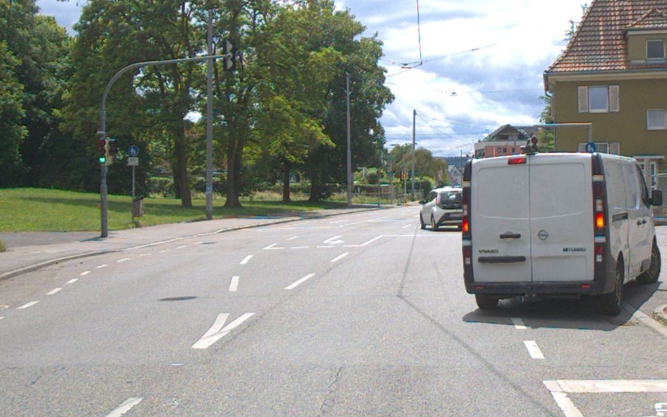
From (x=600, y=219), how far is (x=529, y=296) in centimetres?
128

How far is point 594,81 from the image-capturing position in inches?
2002

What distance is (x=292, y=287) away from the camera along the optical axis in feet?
52.8

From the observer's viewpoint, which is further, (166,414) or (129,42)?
(129,42)

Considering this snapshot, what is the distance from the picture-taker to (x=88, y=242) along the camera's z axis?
110ft

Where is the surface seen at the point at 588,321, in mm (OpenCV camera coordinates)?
(2987, 1266, 11805)

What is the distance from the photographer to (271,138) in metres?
71.6

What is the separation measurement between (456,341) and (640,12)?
46056 millimetres

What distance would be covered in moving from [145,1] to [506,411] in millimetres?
56283

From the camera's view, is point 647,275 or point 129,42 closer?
point 647,275

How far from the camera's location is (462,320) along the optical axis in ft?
39.0

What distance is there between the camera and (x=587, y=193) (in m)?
11.9

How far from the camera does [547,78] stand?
51.5 metres

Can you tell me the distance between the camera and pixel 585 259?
1187 centimetres

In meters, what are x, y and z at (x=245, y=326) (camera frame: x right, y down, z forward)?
(-0.99, 1.27, 11.60)

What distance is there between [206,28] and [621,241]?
49189 millimetres

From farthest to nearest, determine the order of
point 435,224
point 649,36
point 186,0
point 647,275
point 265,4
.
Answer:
point 265,4
point 186,0
point 649,36
point 435,224
point 647,275

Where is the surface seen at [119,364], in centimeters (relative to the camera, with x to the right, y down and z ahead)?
(-192, 134, 937)

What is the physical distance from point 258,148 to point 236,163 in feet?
23.1

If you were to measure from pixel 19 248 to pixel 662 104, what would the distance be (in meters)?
33.0

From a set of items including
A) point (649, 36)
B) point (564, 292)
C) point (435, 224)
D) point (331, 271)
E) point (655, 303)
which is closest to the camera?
point (564, 292)

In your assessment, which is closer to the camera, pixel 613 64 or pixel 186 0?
pixel 613 64

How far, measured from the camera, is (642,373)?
8575 millimetres
